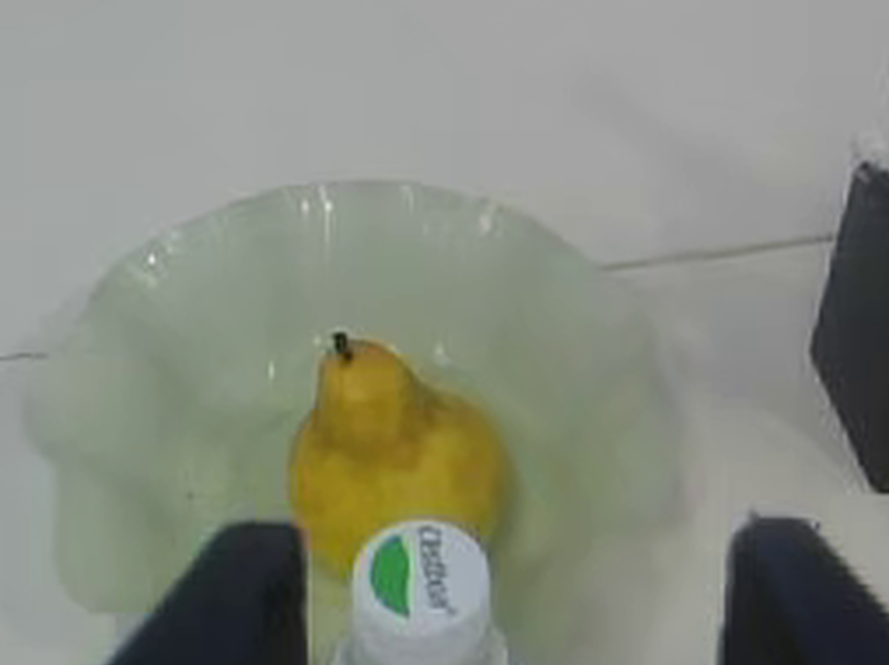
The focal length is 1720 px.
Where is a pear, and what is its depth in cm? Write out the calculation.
Position in the image: (390, 449)
Edges: (295, 438), (502, 504)
Size in the image = √((502 − 295)² + (504 − 438)²) = 217 px
True size ≈ 7.1 cm
Distance from the camera = focal length × true size ÷ size in the image = 1720 × 7.1 ÷ 217 = 56.3 cm
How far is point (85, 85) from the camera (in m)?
0.776
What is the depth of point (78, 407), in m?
0.587
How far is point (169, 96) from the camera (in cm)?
77.4
